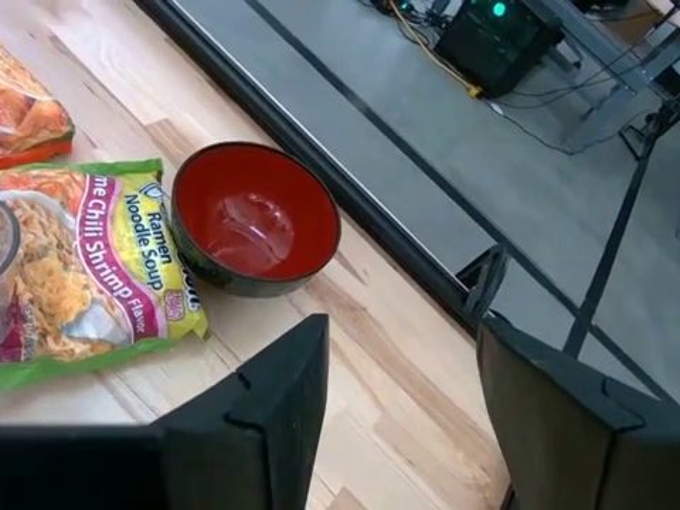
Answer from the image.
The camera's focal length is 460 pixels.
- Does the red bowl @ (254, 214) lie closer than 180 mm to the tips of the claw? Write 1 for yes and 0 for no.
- 0
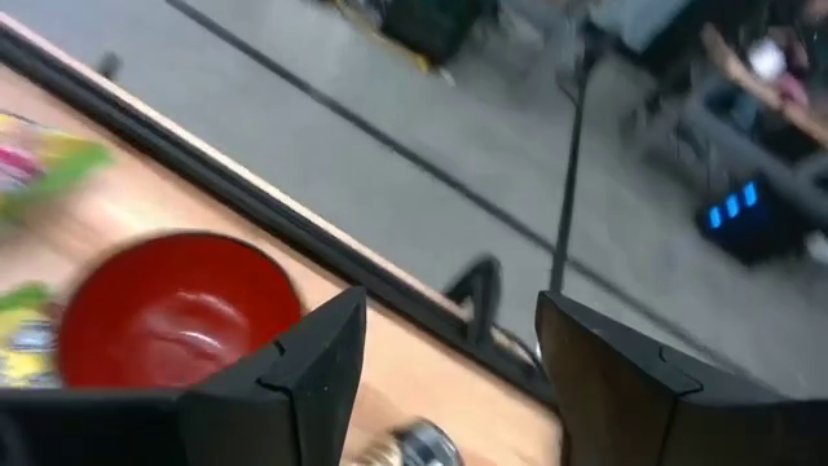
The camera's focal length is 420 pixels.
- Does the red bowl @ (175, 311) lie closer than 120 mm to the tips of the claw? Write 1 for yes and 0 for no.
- 0
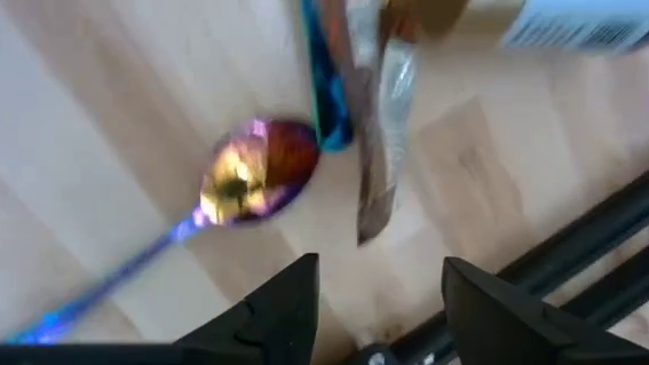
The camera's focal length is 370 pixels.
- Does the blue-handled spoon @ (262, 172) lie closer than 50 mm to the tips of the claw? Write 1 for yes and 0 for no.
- 0
